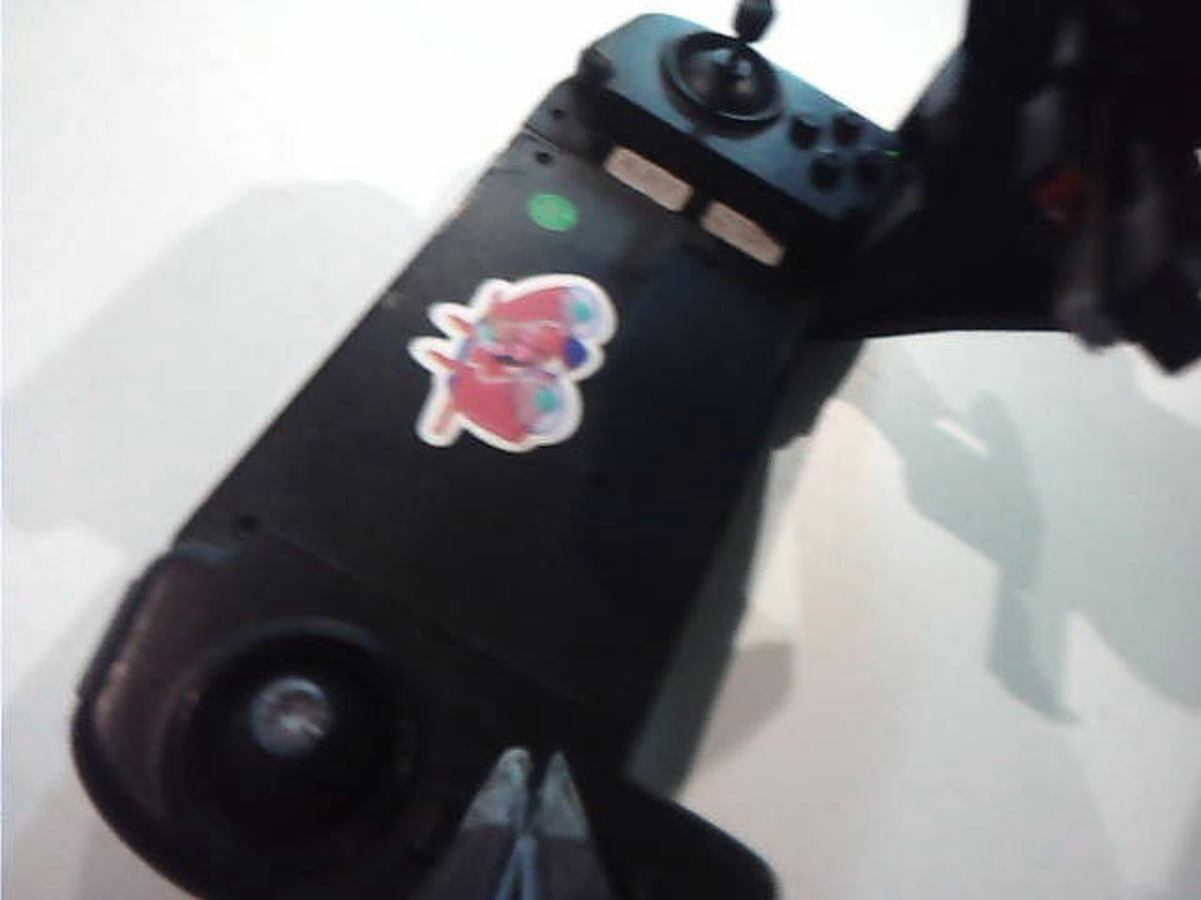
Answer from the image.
Measured across, the red sticker comes to 3.4 centimeters.
The camera sees the remote control at a depth of 15.5 centimeters.
The actual distance between the remote control at (563, 469) and the red sticker at (511, 360) is close to 2.4 centimeters.
In camera coordinates, the red sticker has a depth of 16.3 centimeters.
